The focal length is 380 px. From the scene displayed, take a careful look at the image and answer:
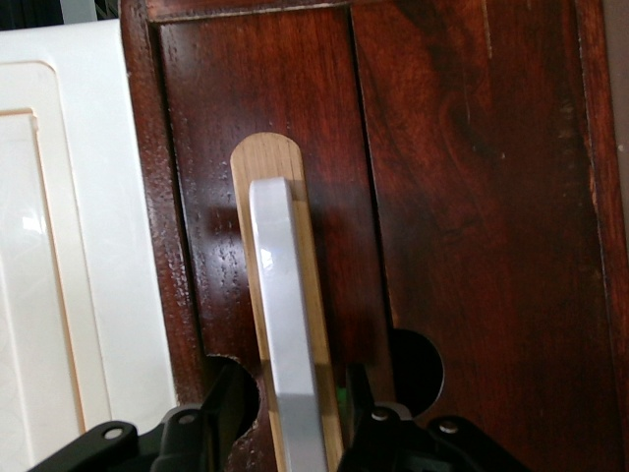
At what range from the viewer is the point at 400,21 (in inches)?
6.32

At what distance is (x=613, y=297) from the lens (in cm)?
17.0

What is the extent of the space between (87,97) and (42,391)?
0.13 m

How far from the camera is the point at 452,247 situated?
166mm

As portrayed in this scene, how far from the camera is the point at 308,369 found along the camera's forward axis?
134 mm

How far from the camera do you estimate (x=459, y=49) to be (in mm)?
162

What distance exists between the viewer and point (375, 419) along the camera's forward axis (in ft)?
0.36

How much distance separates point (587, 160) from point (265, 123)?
5.58 inches

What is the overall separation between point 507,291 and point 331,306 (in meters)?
0.08

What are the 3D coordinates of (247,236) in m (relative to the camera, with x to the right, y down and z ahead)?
(-0.029, -0.002, 0.158)

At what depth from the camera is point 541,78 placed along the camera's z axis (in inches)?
6.47

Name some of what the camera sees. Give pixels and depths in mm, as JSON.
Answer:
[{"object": "round-ended pale strip", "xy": [267, 162], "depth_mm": 158}, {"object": "drawer", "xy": [461, 217], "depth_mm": 166}, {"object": "smooth white bar", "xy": [285, 335], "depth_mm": 133}]

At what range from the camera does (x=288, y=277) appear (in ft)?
0.43

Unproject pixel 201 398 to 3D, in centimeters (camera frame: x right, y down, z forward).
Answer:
(-5.0, 6.8, 16.5)

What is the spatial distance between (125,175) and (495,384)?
18.5cm
